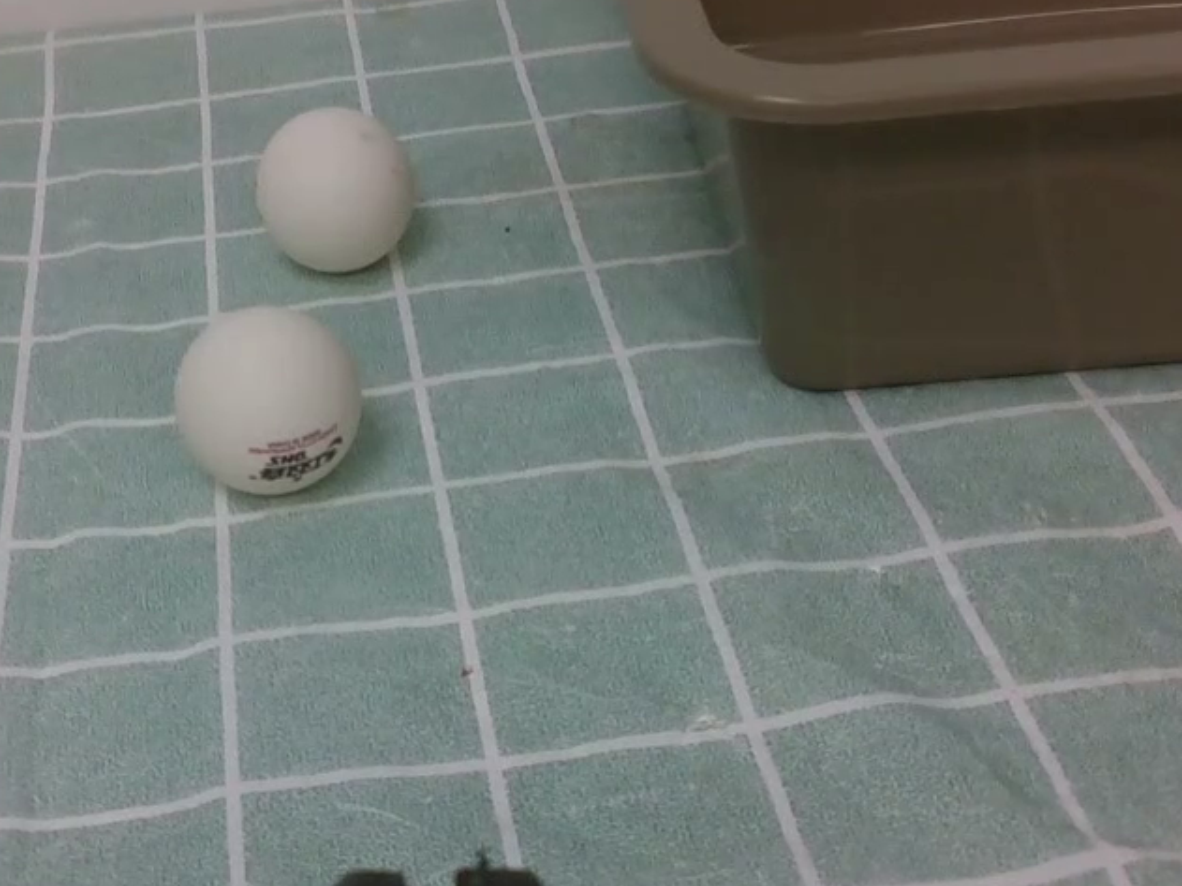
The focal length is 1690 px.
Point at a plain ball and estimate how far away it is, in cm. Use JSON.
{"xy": [334, 190], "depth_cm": 41.0}
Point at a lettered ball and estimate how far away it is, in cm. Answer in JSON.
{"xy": [266, 398], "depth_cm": 34.5}
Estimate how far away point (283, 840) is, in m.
0.292
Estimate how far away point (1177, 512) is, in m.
0.342
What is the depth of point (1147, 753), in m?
0.297
